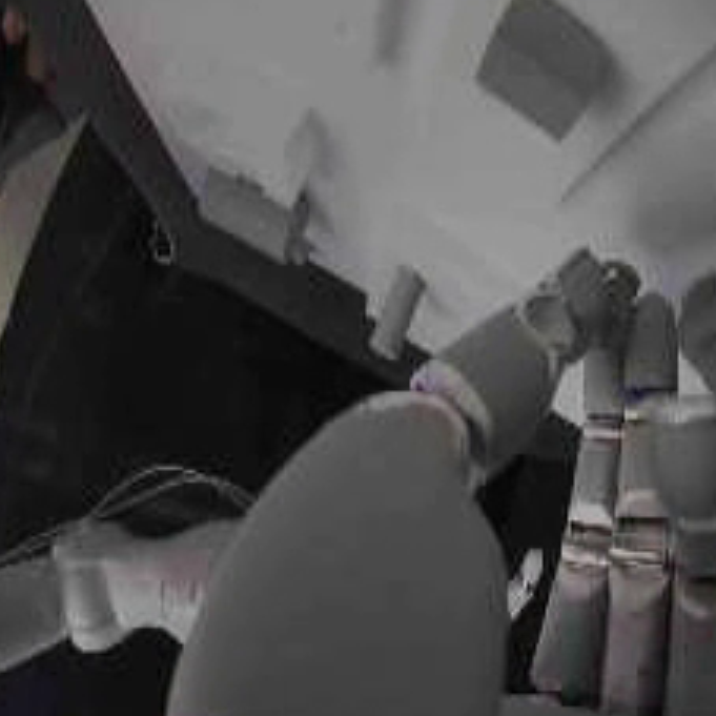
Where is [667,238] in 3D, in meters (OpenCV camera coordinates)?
(0.092, -0.034, 0.108)

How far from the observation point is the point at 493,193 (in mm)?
143

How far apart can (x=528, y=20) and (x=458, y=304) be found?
0.172 metres

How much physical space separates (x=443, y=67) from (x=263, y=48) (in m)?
0.072

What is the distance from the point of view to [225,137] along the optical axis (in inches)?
7.99

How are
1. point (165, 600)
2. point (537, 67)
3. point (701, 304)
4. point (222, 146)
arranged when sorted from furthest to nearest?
point (165, 600)
point (222, 146)
point (701, 304)
point (537, 67)

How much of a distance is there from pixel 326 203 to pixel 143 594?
40.8cm

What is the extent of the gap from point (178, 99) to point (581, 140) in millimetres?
186

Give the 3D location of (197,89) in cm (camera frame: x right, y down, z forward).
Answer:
(-7.7, -9.5, 18.3)

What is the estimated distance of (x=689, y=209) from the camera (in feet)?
0.306

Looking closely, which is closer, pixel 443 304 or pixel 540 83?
pixel 540 83

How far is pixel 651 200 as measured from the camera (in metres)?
0.101

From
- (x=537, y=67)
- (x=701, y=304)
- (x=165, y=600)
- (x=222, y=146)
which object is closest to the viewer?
(x=537, y=67)

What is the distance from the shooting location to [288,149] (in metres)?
0.174

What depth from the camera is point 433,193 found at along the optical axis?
0.170 meters

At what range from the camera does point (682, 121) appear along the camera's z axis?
0.076m

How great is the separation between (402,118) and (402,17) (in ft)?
0.116

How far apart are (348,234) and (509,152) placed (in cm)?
14.5

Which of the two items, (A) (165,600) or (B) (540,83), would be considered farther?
(A) (165,600)

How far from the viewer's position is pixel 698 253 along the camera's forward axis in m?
0.102

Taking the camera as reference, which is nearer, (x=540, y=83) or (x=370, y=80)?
(x=540, y=83)

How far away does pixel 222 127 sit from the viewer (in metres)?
0.197

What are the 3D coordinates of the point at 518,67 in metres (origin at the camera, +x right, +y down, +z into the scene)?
(0.026, -0.044, 0.070)
